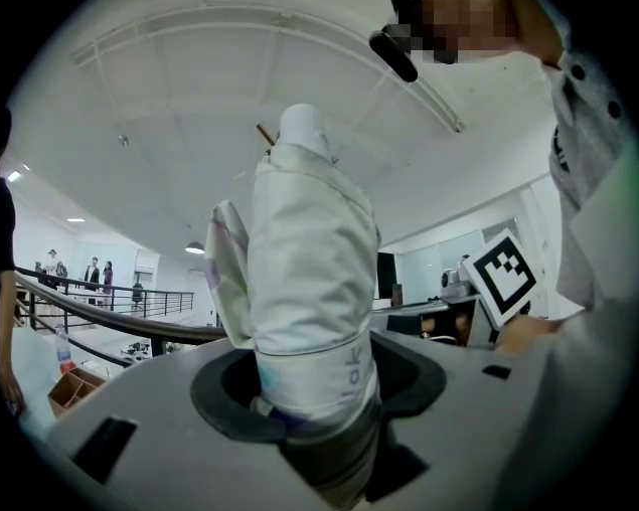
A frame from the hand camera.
Any umbrella in view?
Answer:
Yes
Compare the surface at (442, 149) with the surface at (375, 176): which one is closer to the camera? Answer in a sentence.
Answer:
Pretty sure it's the surface at (442, 149).
